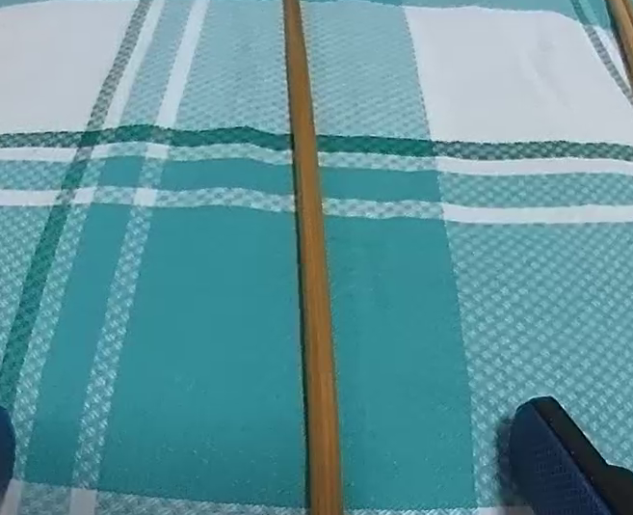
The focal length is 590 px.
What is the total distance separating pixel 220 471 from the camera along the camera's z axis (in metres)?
0.105

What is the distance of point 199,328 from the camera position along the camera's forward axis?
123 millimetres

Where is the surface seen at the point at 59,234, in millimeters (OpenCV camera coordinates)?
(-62, -5, 136)

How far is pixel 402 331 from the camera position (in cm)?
12.6

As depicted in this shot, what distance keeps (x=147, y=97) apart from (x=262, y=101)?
0.034 meters

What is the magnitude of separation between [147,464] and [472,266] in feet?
0.275

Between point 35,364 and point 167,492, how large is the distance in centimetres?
4.1

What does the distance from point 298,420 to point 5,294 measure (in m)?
0.073

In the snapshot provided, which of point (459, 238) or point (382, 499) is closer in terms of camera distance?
point (382, 499)

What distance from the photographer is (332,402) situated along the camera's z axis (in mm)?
114

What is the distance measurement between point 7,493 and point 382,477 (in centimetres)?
7.2

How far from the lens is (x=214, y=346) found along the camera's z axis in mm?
121

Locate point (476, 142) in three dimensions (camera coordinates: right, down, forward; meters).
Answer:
(0.046, -0.032, 0.163)

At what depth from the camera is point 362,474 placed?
0.106 meters

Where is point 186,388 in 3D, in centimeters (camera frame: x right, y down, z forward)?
(-2.6, 2.6, 11.5)

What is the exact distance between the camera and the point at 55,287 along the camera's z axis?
12.6 cm

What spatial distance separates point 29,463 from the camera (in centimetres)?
10.2

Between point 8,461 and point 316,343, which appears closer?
point 8,461

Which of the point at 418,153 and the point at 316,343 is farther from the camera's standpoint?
the point at 418,153

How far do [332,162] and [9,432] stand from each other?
102 millimetres

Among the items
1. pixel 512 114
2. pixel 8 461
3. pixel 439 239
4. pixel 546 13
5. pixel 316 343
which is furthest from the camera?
pixel 546 13

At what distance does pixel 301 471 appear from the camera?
0.106 meters

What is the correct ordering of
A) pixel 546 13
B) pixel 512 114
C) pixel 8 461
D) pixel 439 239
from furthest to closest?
pixel 546 13
pixel 512 114
pixel 439 239
pixel 8 461
